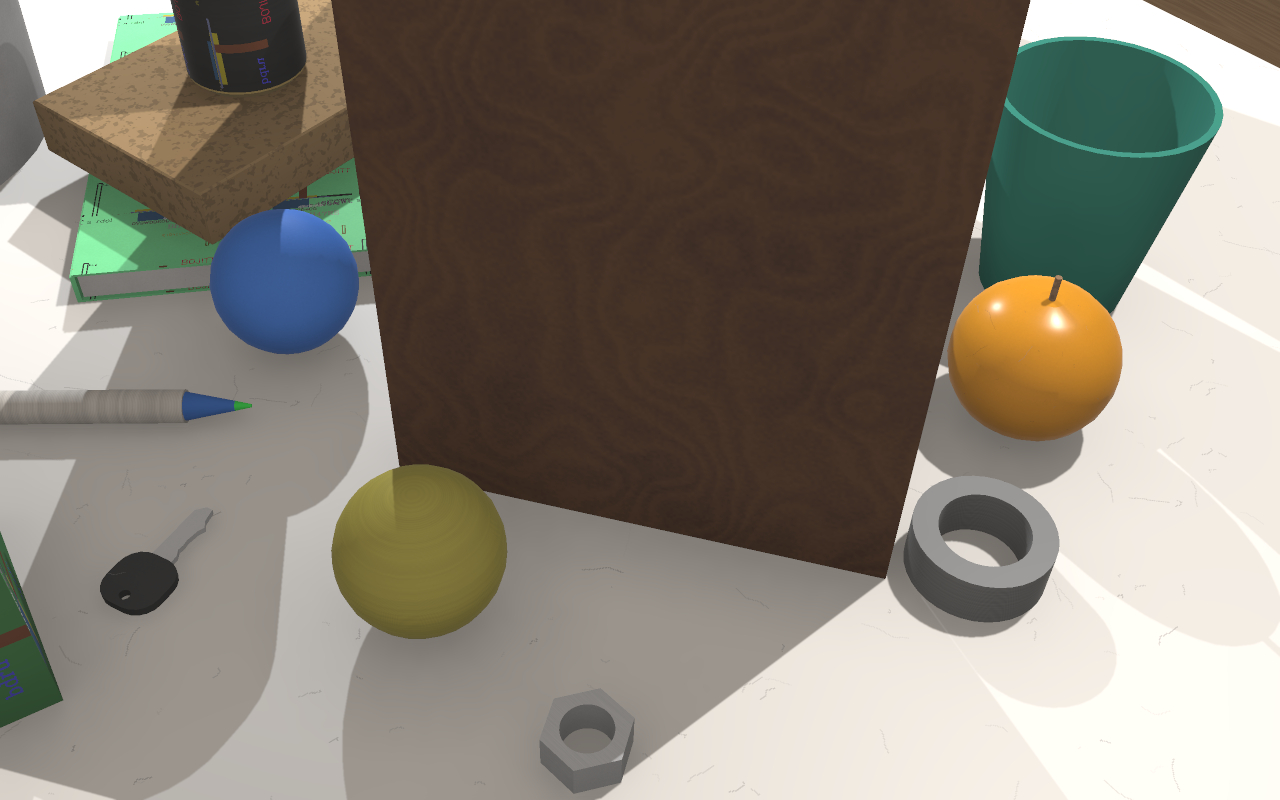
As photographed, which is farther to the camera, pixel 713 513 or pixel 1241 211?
pixel 1241 211

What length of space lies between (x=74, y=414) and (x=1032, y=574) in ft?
1.15

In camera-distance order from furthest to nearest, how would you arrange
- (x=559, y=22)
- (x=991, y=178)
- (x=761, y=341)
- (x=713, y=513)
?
1. (x=991, y=178)
2. (x=713, y=513)
3. (x=761, y=341)
4. (x=559, y=22)

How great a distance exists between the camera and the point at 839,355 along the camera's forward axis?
0.40 m

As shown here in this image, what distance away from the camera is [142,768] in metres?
0.41

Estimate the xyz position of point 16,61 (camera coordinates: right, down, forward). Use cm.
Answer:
(-28.3, -15.4, 61.0)

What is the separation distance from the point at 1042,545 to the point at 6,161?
481 mm

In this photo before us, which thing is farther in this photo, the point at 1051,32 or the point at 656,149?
the point at 1051,32

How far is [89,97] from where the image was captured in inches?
23.39

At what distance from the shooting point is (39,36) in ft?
2.33

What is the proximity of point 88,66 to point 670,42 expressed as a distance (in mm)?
457

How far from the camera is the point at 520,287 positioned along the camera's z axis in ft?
1.37

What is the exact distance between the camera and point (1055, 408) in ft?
1.58

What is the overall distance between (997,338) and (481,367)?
0.608ft

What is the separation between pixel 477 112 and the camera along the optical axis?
0.38m

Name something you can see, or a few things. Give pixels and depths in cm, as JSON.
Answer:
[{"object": "key", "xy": [151, 570], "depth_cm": 45.7}]

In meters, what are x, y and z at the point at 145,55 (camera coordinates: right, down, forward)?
(-0.228, -0.159, 0.620)

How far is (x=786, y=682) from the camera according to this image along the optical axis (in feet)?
1.43
